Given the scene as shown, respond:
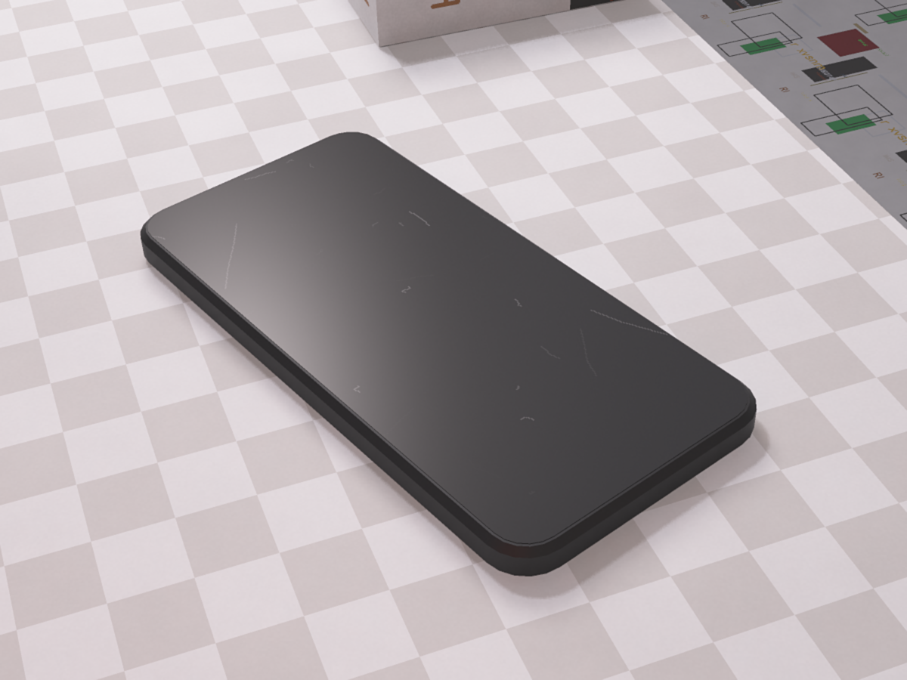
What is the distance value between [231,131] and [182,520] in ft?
0.463

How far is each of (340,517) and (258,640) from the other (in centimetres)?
3.2

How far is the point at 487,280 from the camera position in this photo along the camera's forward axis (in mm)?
327

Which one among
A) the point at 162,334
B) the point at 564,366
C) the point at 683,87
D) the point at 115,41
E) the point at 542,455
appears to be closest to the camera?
the point at 542,455

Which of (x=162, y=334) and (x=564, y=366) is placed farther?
(x=162, y=334)

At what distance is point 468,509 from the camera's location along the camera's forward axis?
0.274 meters

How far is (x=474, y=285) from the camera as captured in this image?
32.6 cm

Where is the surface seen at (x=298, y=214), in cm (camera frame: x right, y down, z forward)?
(-3.7, -3.0, 34.8)

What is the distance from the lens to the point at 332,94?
1.335ft

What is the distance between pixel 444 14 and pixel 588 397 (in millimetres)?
169

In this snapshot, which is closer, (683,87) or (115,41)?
(683,87)

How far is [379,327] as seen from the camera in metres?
0.315

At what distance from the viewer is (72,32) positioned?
0.438 meters

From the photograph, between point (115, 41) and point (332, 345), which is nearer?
point (332, 345)

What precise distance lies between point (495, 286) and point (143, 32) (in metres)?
0.170

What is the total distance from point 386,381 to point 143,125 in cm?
13.5

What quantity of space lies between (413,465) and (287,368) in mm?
41

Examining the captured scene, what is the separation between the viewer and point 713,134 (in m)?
0.386

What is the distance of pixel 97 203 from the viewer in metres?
0.369

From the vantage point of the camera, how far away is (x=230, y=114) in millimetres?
400

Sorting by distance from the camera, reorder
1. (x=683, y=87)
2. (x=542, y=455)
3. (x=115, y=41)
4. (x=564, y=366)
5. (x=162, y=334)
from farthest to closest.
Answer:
(x=115, y=41) > (x=683, y=87) > (x=162, y=334) > (x=564, y=366) > (x=542, y=455)

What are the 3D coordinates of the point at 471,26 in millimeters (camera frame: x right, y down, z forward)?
(5, -92, 431)

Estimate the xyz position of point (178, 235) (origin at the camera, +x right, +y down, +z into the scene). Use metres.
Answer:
(-0.064, -0.024, 0.343)
